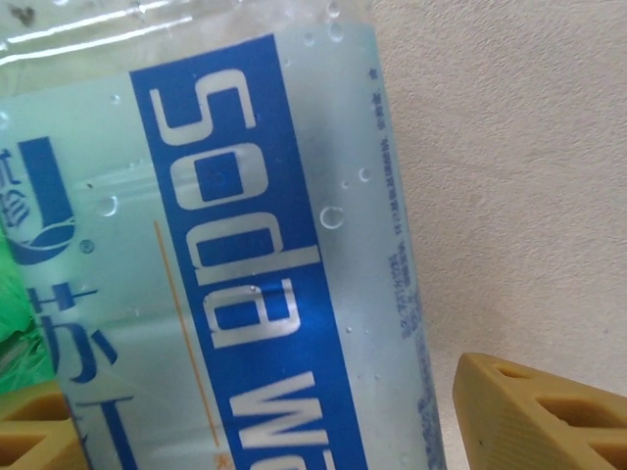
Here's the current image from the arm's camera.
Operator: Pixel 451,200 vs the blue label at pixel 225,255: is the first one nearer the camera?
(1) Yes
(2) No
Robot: 2
